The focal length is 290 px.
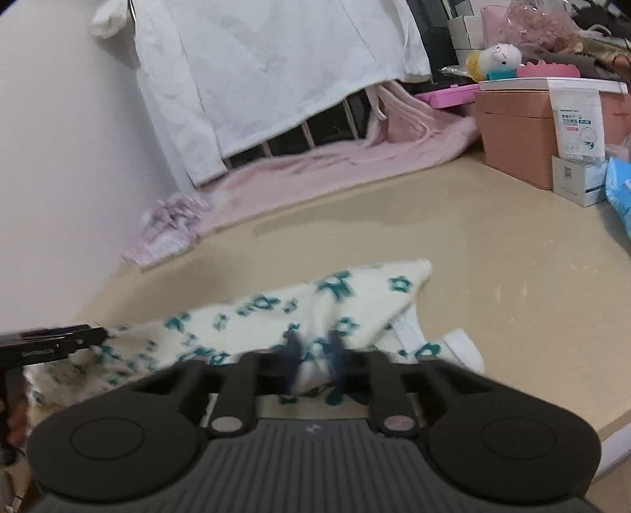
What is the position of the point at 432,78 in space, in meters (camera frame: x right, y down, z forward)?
(0.306, -0.501, 0.617)

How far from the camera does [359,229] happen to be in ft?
1.147

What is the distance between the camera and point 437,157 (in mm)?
500

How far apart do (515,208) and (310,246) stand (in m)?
0.254

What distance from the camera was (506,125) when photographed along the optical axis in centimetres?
30.8

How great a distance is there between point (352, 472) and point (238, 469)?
0.77 inches

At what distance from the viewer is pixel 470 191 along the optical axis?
14.49 inches

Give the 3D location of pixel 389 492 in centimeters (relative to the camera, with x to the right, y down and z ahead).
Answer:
(1.2, 3.5, 3.6)

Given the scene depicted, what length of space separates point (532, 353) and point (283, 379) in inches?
5.77

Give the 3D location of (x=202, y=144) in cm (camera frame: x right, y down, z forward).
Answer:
(-32.7, -35.6, 74.9)

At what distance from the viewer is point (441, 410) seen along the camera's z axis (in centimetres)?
6.2

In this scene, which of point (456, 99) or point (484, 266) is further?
point (456, 99)

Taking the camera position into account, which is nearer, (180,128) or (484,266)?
(484,266)

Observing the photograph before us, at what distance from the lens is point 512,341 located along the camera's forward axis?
14.9cm

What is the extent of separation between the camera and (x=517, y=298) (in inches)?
6.95

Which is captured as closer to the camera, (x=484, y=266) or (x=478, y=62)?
(x=484, y=266)

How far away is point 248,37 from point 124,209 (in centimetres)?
61.2

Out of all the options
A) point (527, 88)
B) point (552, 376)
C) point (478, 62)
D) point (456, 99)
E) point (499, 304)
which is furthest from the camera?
point (456, 99)

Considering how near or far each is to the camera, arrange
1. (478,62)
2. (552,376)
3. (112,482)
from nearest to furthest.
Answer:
(112,482)
(552,376)
(478,62)

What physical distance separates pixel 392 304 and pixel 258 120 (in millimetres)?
730

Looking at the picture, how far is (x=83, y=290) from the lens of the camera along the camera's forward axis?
50.4 cm

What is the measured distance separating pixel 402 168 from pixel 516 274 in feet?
1.204

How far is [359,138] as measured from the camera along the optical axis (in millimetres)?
792
